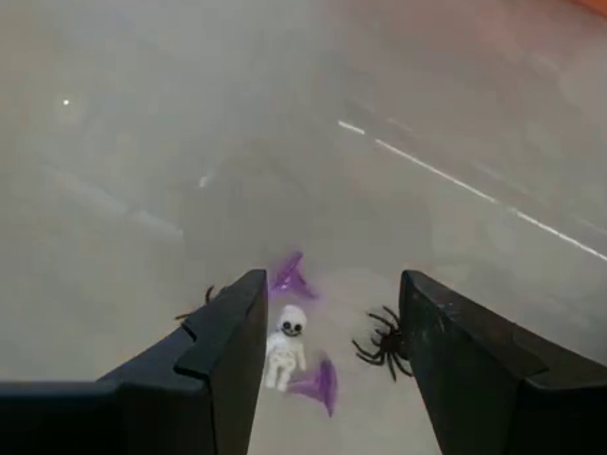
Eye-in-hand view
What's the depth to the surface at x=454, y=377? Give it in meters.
Estimated at 0.079 m.
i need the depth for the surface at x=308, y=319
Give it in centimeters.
The depth is 18.3 cm.
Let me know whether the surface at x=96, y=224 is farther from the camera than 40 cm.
no
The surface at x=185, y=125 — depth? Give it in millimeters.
Approximately 172 mm.
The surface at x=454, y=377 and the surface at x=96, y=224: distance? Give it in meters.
About 0.152 m.
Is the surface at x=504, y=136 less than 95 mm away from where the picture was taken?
no
